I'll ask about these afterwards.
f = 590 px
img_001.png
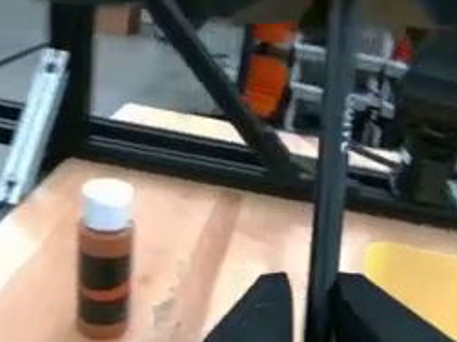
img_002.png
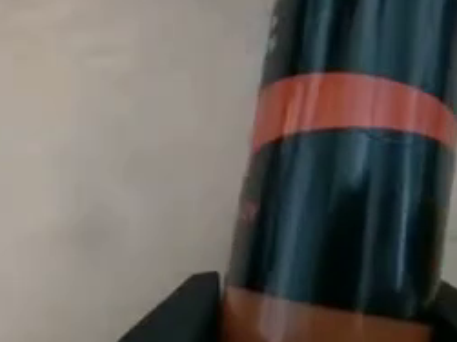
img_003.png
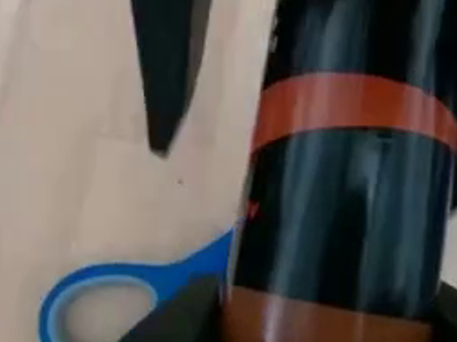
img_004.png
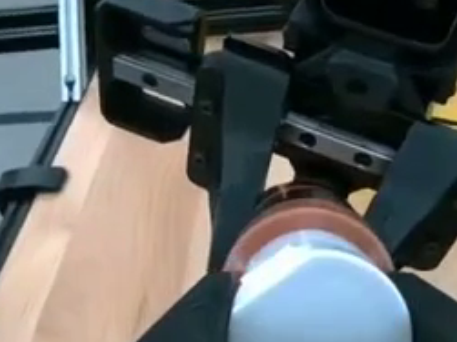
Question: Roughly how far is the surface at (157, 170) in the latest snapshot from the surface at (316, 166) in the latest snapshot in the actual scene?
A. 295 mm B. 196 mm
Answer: A

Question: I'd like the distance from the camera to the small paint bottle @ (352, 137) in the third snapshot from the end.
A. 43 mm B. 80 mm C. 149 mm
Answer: B

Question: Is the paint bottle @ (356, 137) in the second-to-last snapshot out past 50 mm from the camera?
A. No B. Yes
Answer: B

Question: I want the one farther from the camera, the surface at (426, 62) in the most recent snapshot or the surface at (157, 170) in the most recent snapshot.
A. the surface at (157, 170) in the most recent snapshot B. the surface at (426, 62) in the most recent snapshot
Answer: A

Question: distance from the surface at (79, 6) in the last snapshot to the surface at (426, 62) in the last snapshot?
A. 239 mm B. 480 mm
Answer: B

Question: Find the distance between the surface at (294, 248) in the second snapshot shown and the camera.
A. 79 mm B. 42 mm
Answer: A

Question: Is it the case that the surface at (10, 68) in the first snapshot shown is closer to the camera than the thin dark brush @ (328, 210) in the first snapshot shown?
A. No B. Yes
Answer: A

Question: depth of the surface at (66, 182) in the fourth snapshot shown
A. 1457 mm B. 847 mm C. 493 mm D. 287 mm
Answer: C

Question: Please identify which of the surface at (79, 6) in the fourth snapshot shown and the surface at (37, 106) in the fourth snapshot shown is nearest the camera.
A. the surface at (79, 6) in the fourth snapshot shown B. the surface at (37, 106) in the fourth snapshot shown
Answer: A

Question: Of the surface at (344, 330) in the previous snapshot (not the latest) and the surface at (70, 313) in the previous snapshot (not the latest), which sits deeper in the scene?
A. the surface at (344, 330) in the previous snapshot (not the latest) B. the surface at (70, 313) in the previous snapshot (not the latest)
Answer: B

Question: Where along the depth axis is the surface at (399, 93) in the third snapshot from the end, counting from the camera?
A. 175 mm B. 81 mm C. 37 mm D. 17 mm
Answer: B

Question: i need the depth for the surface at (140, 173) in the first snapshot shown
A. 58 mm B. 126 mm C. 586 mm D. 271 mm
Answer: C

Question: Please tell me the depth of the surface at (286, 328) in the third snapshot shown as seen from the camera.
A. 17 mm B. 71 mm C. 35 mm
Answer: B

